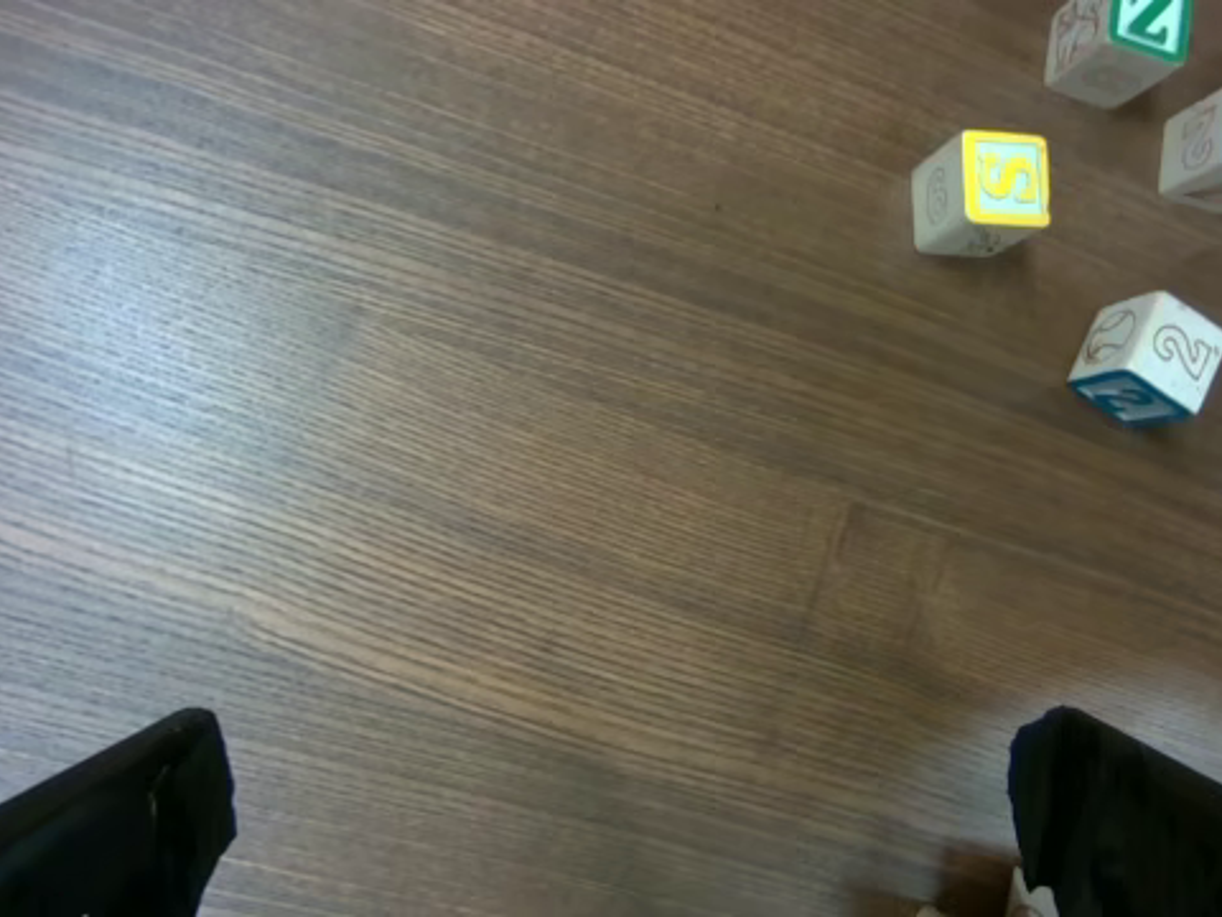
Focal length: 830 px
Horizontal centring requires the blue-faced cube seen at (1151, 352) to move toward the left.
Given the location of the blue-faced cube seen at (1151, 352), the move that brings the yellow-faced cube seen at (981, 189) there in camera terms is 5.8 centimetres right, 4.9 centimetres down and 0.8 centimetres forward.
